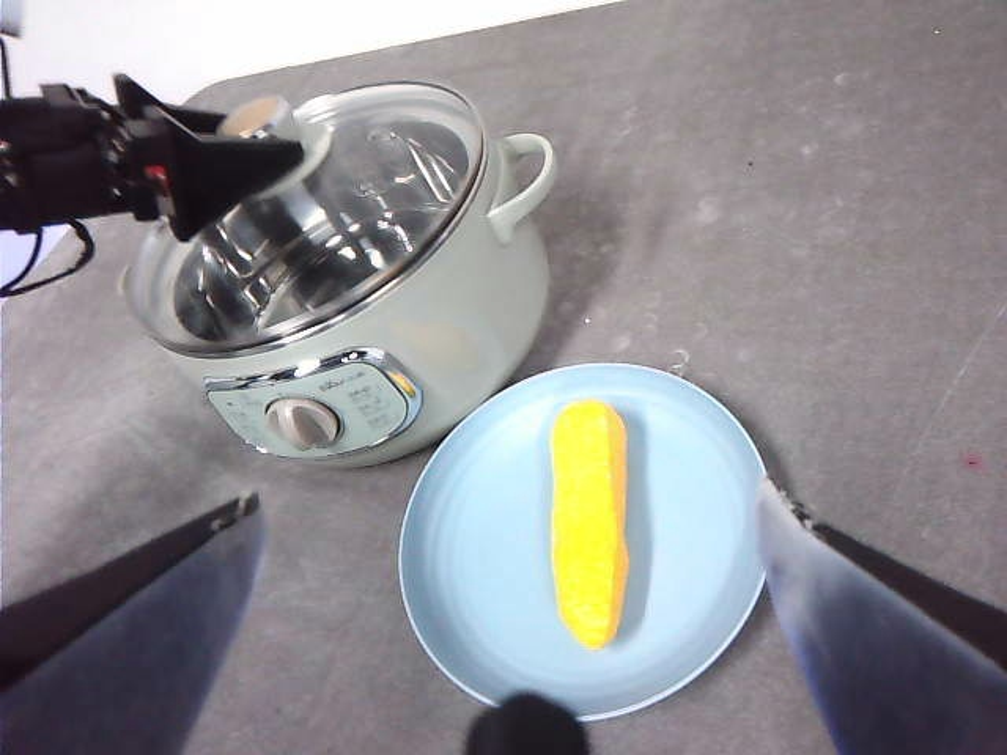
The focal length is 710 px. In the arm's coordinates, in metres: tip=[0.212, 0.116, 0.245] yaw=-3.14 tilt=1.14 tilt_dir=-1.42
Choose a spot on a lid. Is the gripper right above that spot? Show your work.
Lid: pixel (379, 187)
Spot straight below the gripper: below the image
Gap right in the image ~ -0.151 m
Gap up in the image ~ 0.391 m
Image right, in the arm's axes = (cos(yaw), sin(yaw)) = (cos(-3.14), sin(-3.14)) = (-1.000, -0.002)
Image up, in the arm's axes = (-sin(yaw), cos(yaw)) = (0.002, -1.000)
Move = gap right * image right + gap up * image up = -0.151 * (-1.000, -0.002) + 0.391 * (0.002, -1.000) = (0.152, -0.391) m
Goal = tip + move = (0.212, 0.116) + (0.152, -0.391) = (0.364, -0.275) m
Distance to move = sqrt(0.152**2 + (-0.391)**2) = 0.420 m
Lined up (within 0.02 m)? 0.420 >= 0.02, so no
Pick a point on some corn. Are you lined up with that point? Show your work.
Corn: pixel (589, 431)
Spot straight below the gripper: below the image
Gap right in the image ~ -0.018 m
Gap up in the image ~ 0.166 m
Image right, in the arm's axes = (cos(yaw), sin(yaw)) = (cos(-3.14), sin(-3.14)) = (-1.000, -0.002)
Image up, in the arm's axes = (-sin(yaw), cos(yaw)) = (0.002, -1.000)
Move = gap right * image right + gap up * image up = -0.018 * (-1.000, -0.002) + 0.166 * (0.002, -1.000) = (0.018, -0.166) m
Goal = tip + move = (0.212, 0.116) + (0.018, -0.166) = (0.230, -0.050) m
Distance to move = sqrt(0.018**2 + (-0.166)**2) = 0.167 m
Lined up (within 0.02 m)? 0.167 >= 0.02, so no
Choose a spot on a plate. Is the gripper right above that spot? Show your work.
Plate: pixel (474, 549)
Spot straight below the gripper: below the image
Gap right in the image ~ -0.097 m
Gap up in the image ~ 0.130 m
Image right, in the arm's axes = (cos(yaw), sin(yaw)) = (cos(-3.14), sin(-3.14)) = (-1.000, -0.002)
Image up, in the arm's axes = (-sin(yaw), cos(yaw)) = (0.002, -1.000)
Move = gap right * image right + gap up * image up = -0.097 * (-1.000, -0.002) + 0.130 * (0.002, -1.000) = (0.097, -0.130) m
Goal = tip + move = (0.212, 0.116) + (0.097, -0.130) = (0.309, -0.014) m
Distance to move = sqrt(0.097**2 + (-0.130)**2) = 0.162 m
Lined up (within 0.02 m)? 0.162 >= 0.02, so no
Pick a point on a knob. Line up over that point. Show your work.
Knob: pixel (306, 423)
Spot straight below the gripper: below the image
Gap right in the image ~ -0.167 m
Gap up in the image ~ 0.173 m
Image right, in the arm's axes = (cos(yaw), sin(yaw)) = (cos(-3.14), sin(-3.14)) = (-1.000, -0.002)
Image up, in the arm's axes = (-sin(yaw), cos(yaw)) = (0.002, -1.000)
Move = gap right * image right + gap up * image up = -0.167 * (-1.000, -0.002) + 0.173 * (0.002, -1.000) = (0.167, -0.173) m
Goal = tip + move = (0.212, 0.116) + (0.167, -0.173) = (0.379, -0.057) m
Distance to move = sqrt(0.167**2 + (-0.173)**2) = 0.240 m
Lined up before the move (within 0.02 m)? 0.240 >= 0.02, so no
